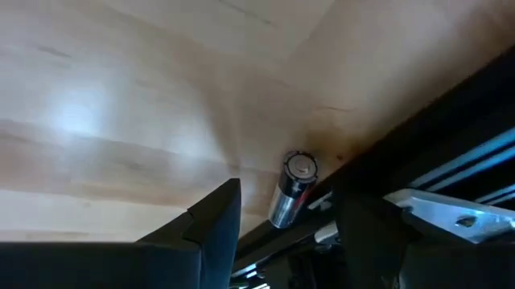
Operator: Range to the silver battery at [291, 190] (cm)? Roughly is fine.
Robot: Roughly 11 cm.
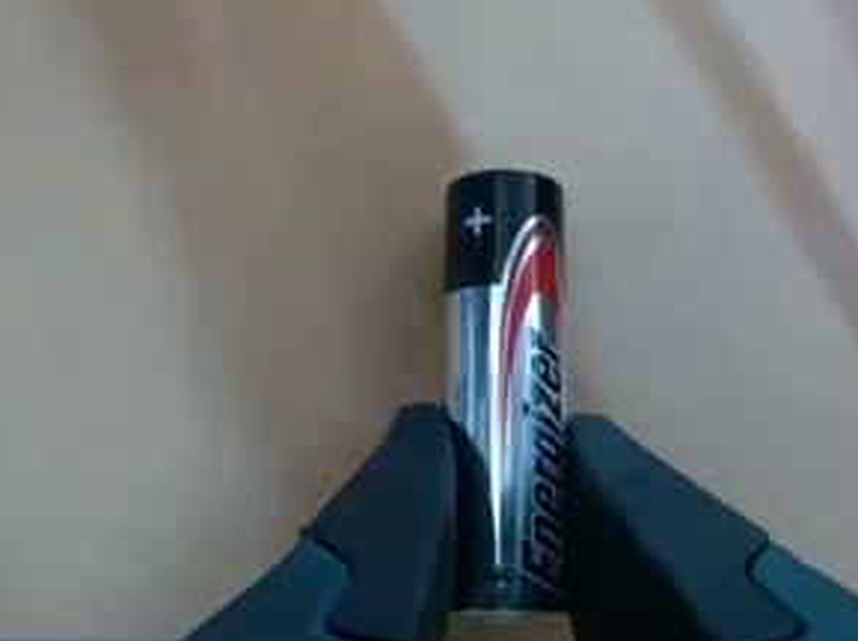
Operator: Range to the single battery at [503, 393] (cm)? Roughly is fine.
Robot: Roughly 10 cm.
